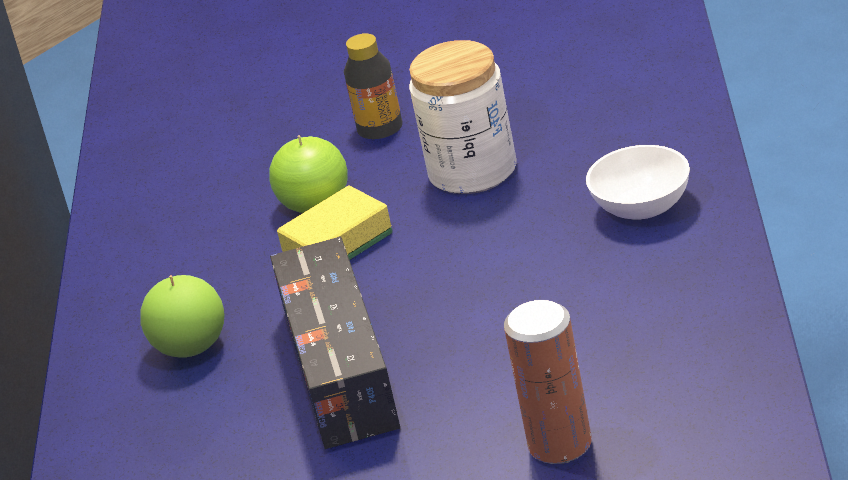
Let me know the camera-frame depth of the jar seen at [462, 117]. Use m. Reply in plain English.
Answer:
2.30 metres or so.
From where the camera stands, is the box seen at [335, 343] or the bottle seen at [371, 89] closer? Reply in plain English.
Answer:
The box sits closer.
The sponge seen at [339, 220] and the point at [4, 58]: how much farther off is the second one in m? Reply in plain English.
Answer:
Approximately 0.65 metres.
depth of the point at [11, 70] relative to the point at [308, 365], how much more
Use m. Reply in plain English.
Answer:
Roughly 0.91 metres.
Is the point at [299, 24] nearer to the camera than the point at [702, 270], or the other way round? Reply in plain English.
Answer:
That's the point at [702, 270].
